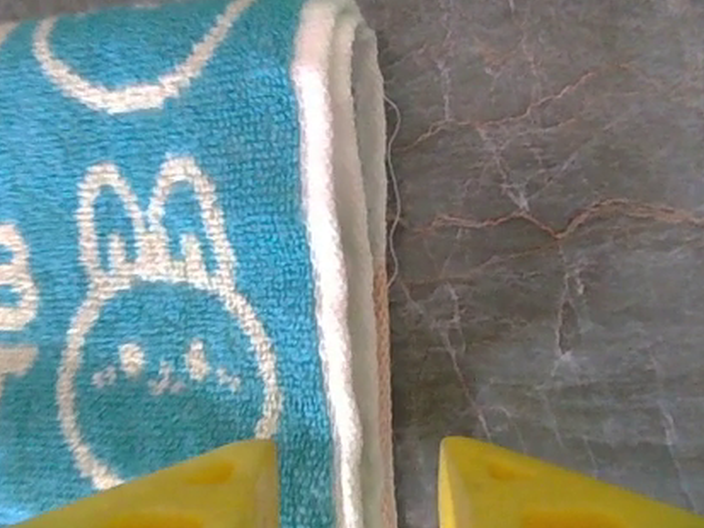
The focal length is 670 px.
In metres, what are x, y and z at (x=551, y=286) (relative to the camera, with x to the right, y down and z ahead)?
(0.039, 0.004, 0.129)

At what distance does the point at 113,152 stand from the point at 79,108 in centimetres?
1.1

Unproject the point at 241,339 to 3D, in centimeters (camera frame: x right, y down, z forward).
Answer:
(-2.1, 1.4, 12.6)

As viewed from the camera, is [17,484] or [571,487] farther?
[17,484]

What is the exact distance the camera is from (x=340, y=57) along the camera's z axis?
0.112 m

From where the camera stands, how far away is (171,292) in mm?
130

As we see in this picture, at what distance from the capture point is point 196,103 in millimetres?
120

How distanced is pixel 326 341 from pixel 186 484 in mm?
44

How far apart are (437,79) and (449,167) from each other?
0.059 ft

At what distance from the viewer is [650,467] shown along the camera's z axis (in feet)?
0.418

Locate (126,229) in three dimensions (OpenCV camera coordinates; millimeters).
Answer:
(-44, -7, 131)

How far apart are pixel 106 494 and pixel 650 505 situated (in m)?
0.060

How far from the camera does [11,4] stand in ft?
0.507

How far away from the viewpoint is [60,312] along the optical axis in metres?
0.139

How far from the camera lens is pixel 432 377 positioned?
13.7 centimetres

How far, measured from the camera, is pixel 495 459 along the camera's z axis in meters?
0.084

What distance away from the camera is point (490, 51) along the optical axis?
12.8 cm

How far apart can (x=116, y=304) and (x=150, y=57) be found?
0.162ft

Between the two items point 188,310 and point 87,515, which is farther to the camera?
point 188,310

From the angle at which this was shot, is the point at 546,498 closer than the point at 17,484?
Yes

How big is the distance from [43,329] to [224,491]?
0.270ft
